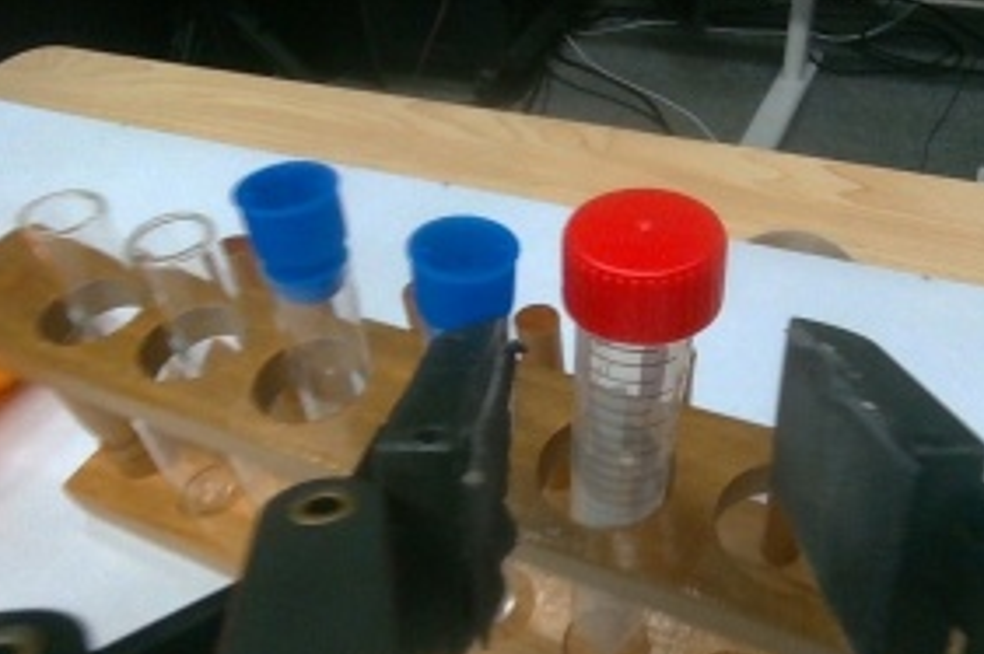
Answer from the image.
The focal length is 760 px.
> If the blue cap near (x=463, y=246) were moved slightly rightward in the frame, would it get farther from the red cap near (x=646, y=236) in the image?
No.
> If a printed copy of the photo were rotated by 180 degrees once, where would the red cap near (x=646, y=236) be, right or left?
Left.
